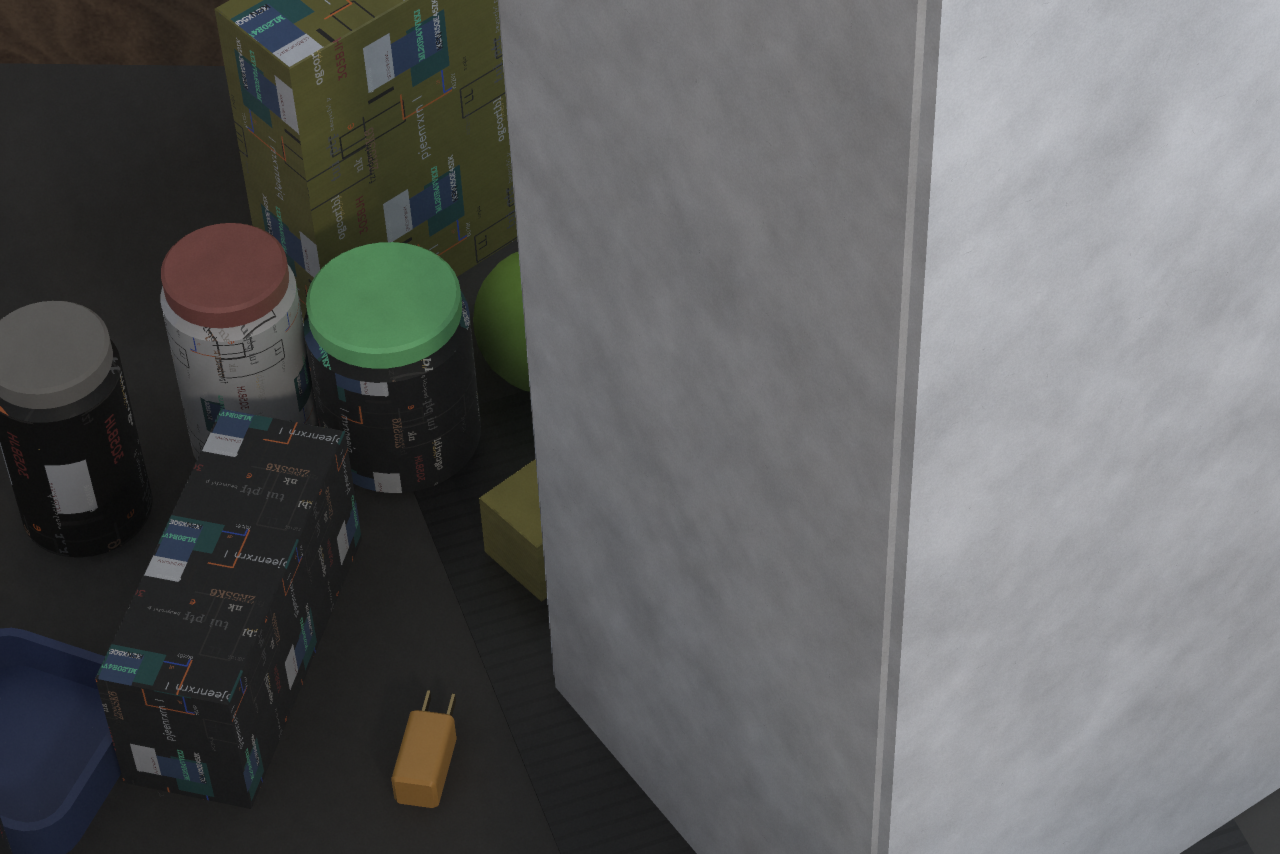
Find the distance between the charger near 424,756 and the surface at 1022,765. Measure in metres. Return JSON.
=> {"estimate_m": 0.33}
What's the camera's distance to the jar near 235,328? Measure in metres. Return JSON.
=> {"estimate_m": 1.51}
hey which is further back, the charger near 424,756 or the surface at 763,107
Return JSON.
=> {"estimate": "charger near 424,756"}
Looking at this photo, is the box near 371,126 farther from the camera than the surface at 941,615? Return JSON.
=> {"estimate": true}
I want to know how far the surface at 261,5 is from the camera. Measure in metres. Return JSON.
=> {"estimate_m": 1.54}
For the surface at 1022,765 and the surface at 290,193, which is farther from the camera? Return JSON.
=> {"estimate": "surface at 290,193"}
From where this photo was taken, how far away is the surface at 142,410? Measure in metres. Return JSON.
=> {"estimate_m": 1.64}
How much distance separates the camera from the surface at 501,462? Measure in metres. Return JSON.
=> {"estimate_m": 1.61}
